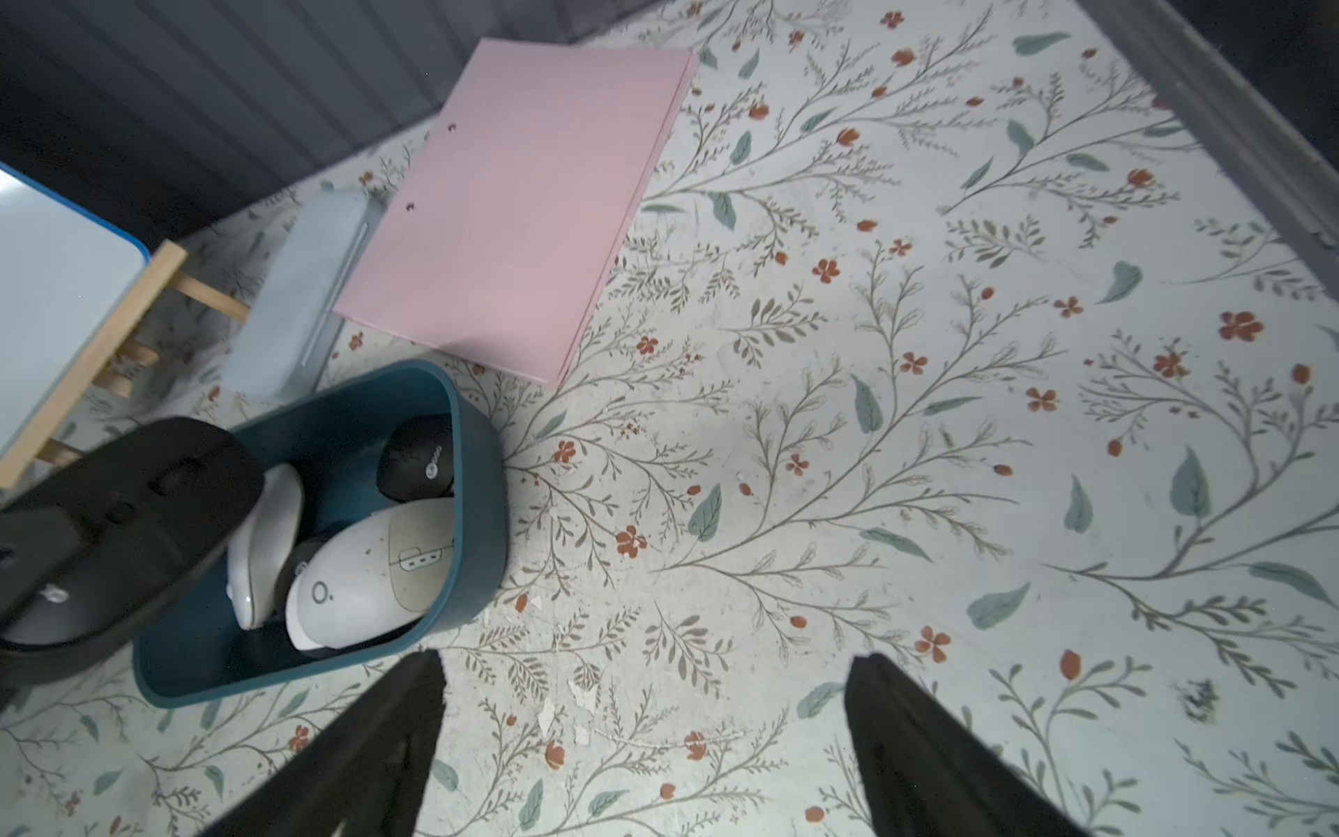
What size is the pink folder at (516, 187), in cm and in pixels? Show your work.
True span ~ 30.7 cm
Opposite edges: (446, 352), (577, 46)
Apparent span = sqrt((577 - 446)**2 + (352 - 46)**2) = 333 px
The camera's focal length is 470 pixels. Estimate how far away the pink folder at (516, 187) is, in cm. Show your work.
Depth = focal length * true span / apparent span = 470 * 30.7 / 333 = 43.3 cm
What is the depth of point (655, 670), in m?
0.26
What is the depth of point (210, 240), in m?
0.56
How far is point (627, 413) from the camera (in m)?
0.32
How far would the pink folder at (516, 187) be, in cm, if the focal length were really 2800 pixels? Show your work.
Depth = focal length * true span / apparent span = 2800 * 30.7 / 333 = 258.1 cm
